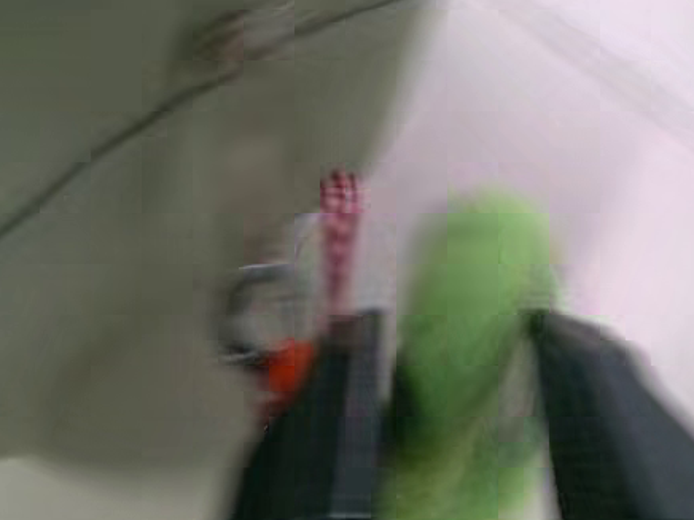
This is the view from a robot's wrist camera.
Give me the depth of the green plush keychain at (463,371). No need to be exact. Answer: 3 inches.
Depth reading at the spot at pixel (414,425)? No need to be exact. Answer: 3 inches.
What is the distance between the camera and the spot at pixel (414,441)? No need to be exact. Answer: 3 inches.
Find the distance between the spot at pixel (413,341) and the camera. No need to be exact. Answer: 3 inches.
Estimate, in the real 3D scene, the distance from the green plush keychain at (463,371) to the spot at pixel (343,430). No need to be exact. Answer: 1 inch.
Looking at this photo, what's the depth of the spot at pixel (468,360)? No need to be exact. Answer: 3 inches.
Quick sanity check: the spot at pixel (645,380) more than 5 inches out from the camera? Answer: No.
